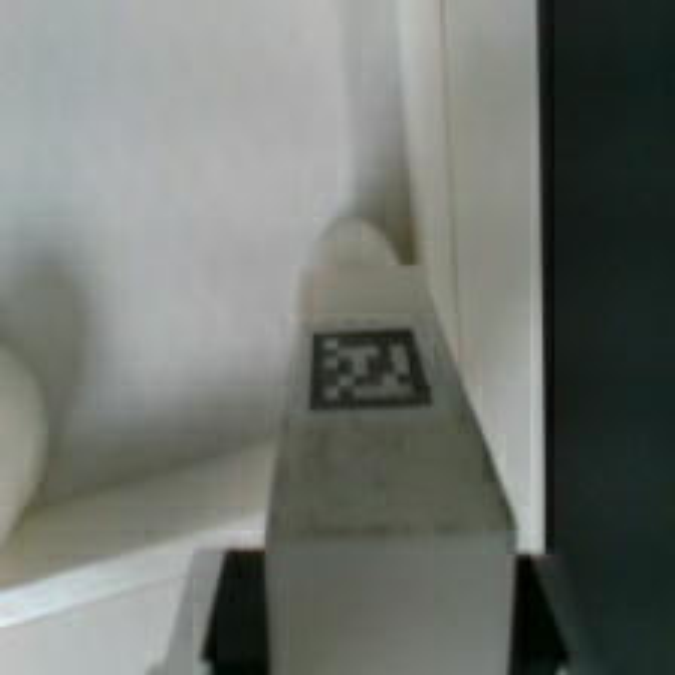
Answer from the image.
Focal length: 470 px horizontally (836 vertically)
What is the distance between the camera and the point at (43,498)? The camera is 153 mm from the point at (43,498).
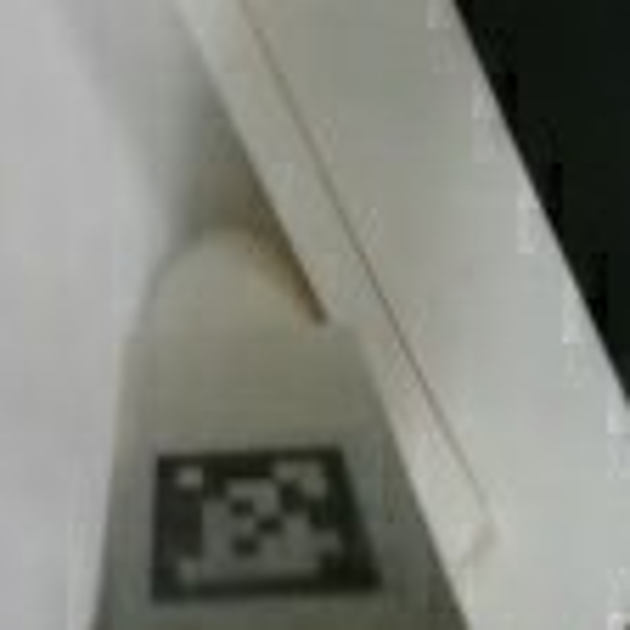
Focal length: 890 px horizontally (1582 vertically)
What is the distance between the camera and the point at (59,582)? The camera is 147 mm from the point at (59,582).
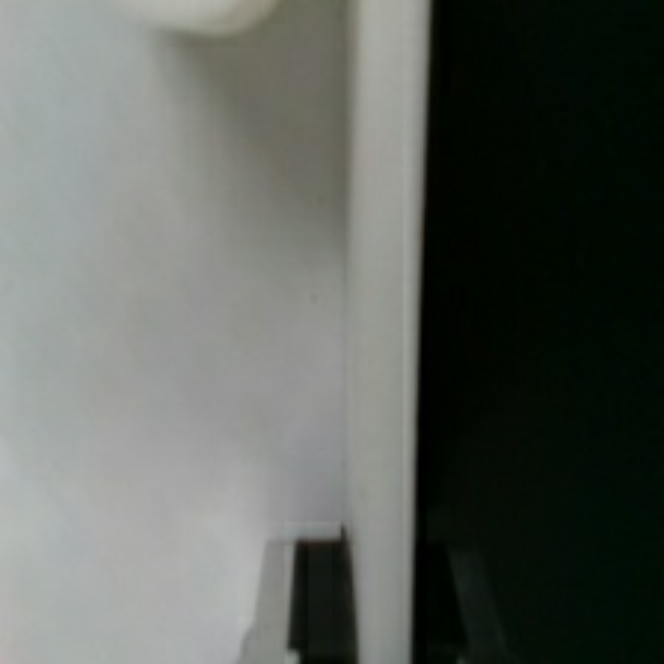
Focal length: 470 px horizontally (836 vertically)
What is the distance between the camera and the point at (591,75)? The camera is 63 mm from the point at (591,75).
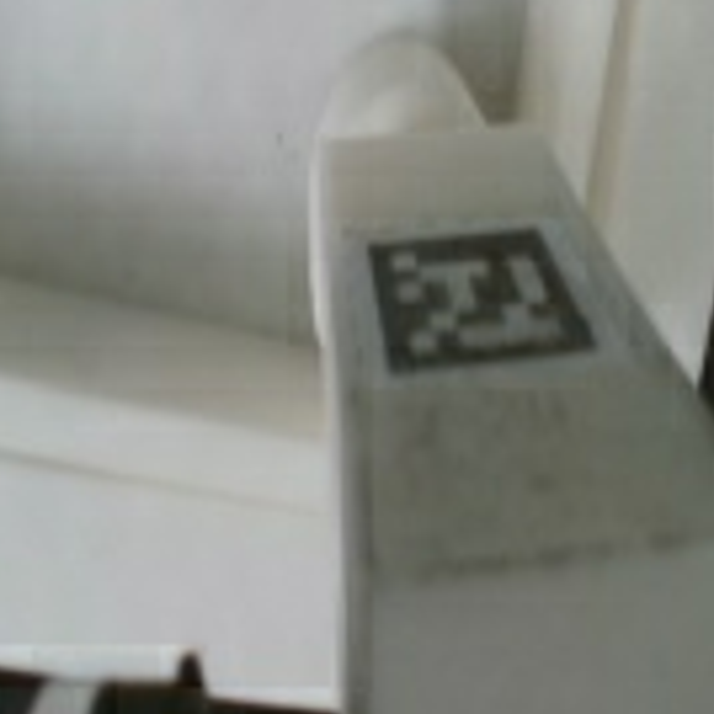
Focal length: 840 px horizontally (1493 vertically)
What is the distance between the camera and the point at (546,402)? The camera is 69 mm from the point at (546,402).
